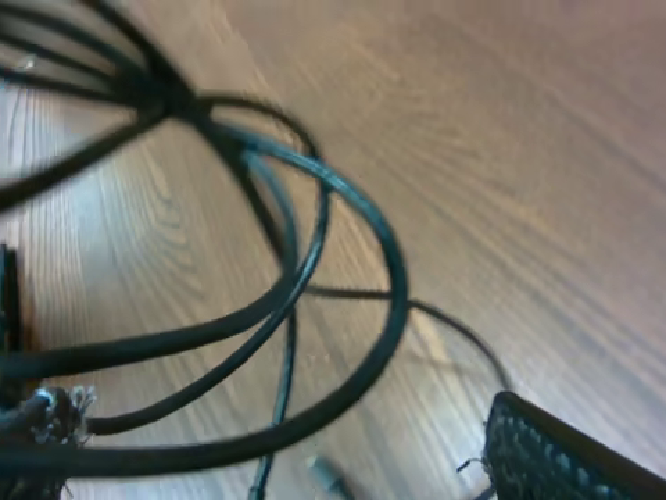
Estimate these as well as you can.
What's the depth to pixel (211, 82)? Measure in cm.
~57.5 cm

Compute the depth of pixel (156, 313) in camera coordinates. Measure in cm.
~41.9 cm

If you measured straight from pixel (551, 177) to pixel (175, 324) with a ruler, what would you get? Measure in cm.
~35.4 cm

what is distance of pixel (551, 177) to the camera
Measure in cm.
~39.5 cm

